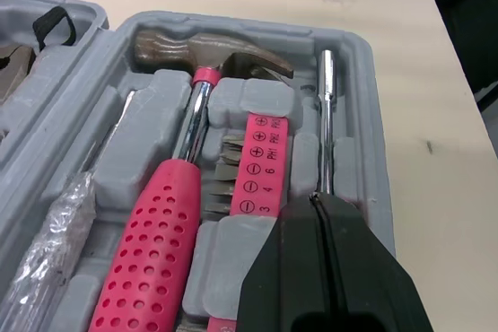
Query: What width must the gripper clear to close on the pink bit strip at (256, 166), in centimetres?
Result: 1.5 cm
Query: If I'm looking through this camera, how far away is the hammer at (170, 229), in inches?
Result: 4.0 in
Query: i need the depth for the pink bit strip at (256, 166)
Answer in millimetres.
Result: 115 mm
